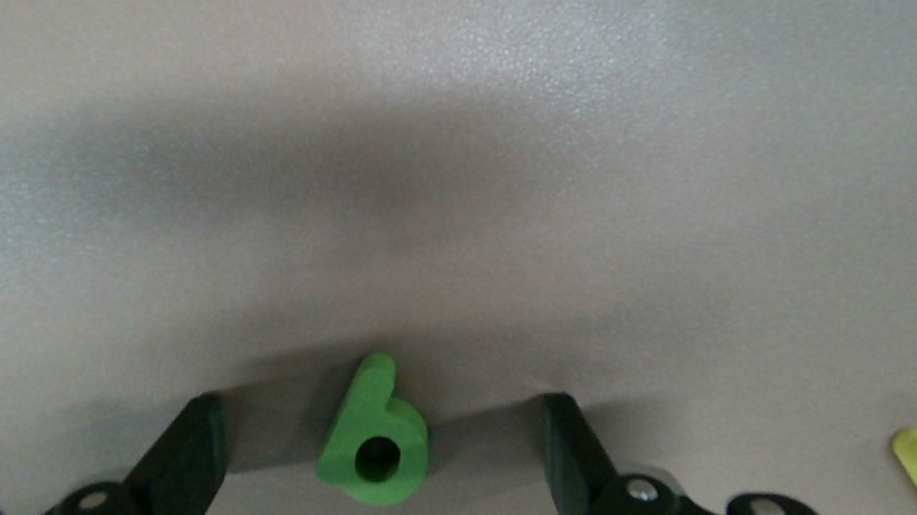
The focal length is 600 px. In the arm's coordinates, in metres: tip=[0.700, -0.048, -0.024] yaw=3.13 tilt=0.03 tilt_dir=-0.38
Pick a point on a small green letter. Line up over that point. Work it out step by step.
Small green letter: pixel (376, 452)
Where the gripper would land: (386, 409)
Error right in the picture: about -0.001 m
Error up in the picture: about -0.002 m
Picture right, in the arm's axes = (cos(yaw), sin(yaw)) = (cos(3.13), sin(3.13)) = (-1.000, 0.012)
Picture up, in the arm's axes = (-sin(yaw), cos(yaw)) = (-0.012, -1.000)
Move = error right * picture right + error up * picture up = -0.001 * (-1.000, 0.012) + (-0.002) * (-0.012, -1.000) = (0.001, 0.002) m
Target = tip + move = (0.700, -0.048) + (0.001, 0.002) = (0.701, -0.046) m
Length of the move = sqrt(0.001^2 + 0.002^2) = 0.002 m
Lined up already (within 0.02 m)? 0.002 < 0.02, so yes
